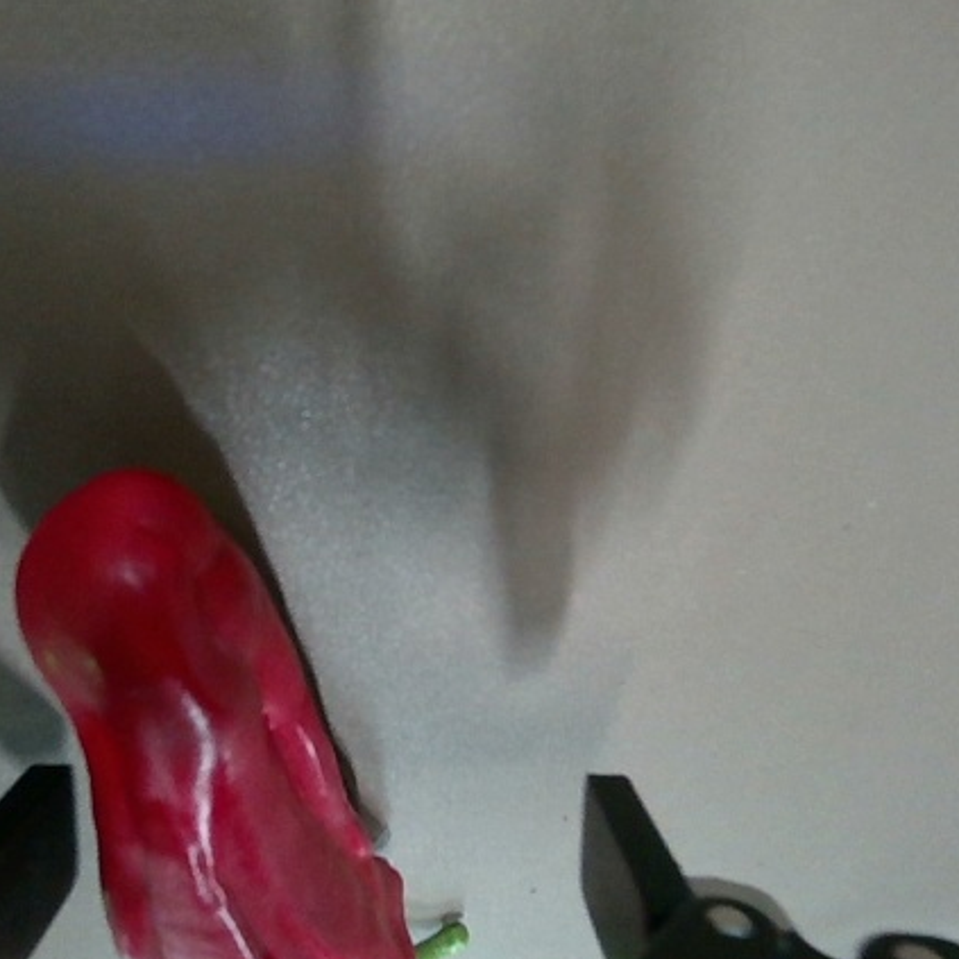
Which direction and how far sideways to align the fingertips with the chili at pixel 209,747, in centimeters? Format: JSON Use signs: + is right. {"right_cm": -1.2}
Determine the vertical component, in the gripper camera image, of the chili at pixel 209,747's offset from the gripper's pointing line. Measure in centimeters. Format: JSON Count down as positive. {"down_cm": -3.5}
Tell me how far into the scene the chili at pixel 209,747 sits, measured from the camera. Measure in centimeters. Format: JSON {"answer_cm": 10.9}
